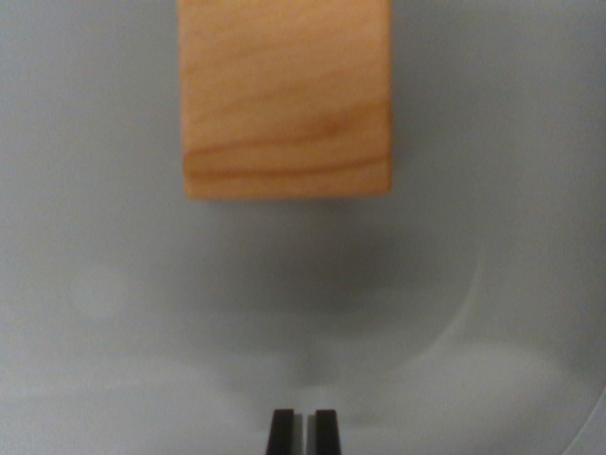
Query: Report the depth value at point x=584, y=376. (Unit: cm) Number only.
Result: 17.8
Query: I want to know how far point x=166, y=86 is from point x=204, y=217. (Unit: cm) Number only.
Result: 3.7
Query: Distance of point x=204, y=217 from the lens (cm)? Number only.
Result: 16.3
Query: Estimate, in the real 3D scene, the distance from point x=170, y=69 to point x=436, y=151. (Unit: cm) Number only.
Result: 7.8
Query: I want to know how far point x=436, y=151 is from the camera. (Unit: cm) Number only.
Result: 16.7
Query: Point x=562, y=366: more than 7.3 cm from the lens or not? Return a boolean.
Result: True
